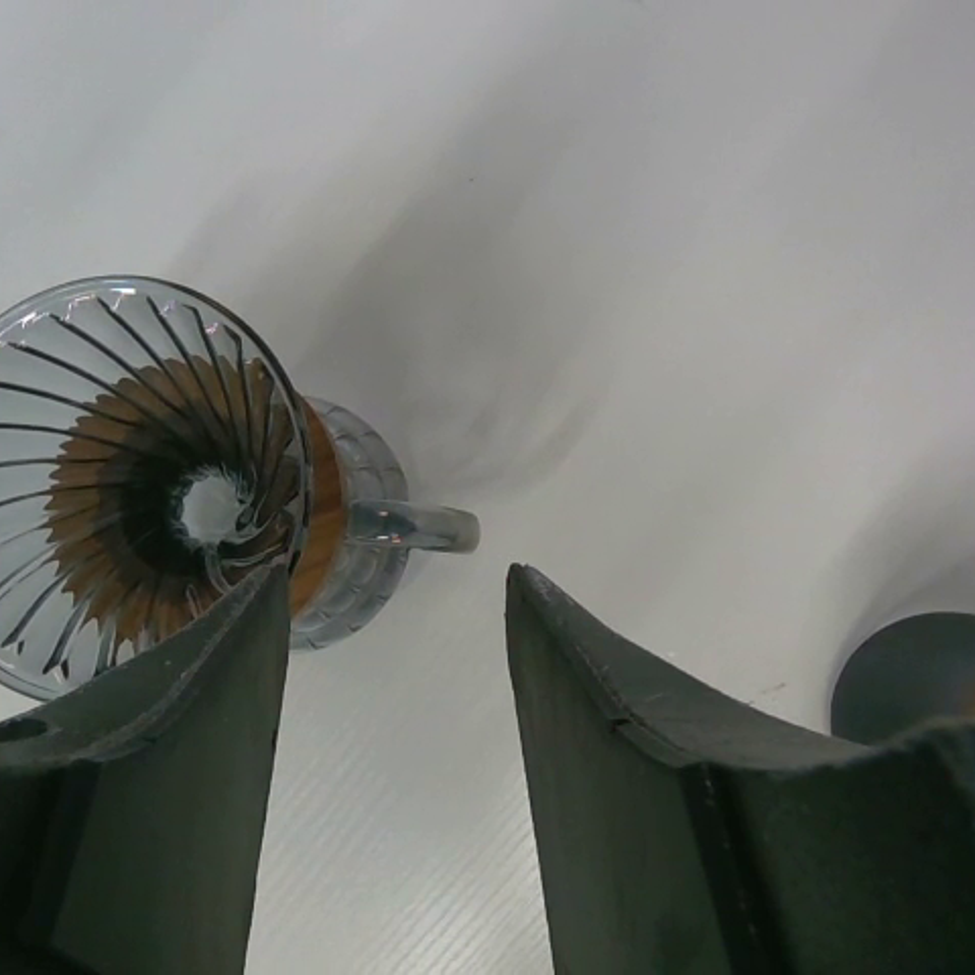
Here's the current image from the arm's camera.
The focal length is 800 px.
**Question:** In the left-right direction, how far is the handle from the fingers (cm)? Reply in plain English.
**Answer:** 0.7cm to the left, roughly.

